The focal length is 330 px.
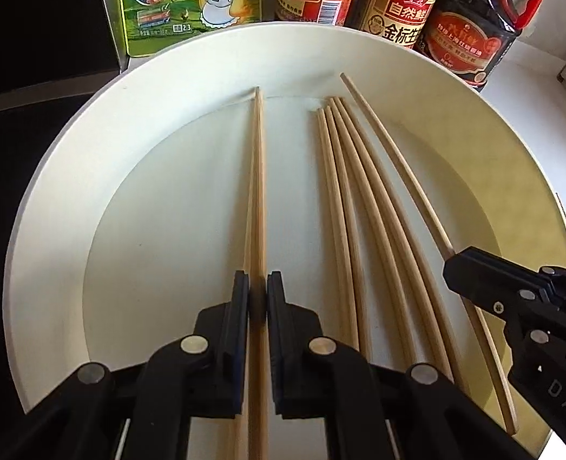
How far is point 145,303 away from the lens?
0.155m

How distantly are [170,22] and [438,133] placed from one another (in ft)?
0.767

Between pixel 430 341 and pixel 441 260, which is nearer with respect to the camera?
pixel 430 341

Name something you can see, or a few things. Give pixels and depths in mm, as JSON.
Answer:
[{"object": "white bowl", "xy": [52, 182], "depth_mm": 120}]

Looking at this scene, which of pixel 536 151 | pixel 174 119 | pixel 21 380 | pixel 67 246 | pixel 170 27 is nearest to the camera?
pixel 21 380

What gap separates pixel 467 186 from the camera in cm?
21.5

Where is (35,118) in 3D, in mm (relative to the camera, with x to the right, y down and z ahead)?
(-208, -90, 211)

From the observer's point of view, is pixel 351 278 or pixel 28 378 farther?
pixel 351 278

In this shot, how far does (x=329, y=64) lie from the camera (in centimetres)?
19.7

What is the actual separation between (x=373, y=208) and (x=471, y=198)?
0.285 feet

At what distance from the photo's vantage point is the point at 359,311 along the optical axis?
167mm

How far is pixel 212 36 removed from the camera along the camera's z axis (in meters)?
0.156

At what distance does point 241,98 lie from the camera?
0.206 meters

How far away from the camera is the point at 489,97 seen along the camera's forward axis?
30.7 cm

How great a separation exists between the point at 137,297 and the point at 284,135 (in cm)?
13.1

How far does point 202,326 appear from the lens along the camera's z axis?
0.091 m

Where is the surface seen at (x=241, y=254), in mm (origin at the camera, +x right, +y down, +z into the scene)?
(-22, 13, 173)

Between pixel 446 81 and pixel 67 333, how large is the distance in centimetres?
25.9
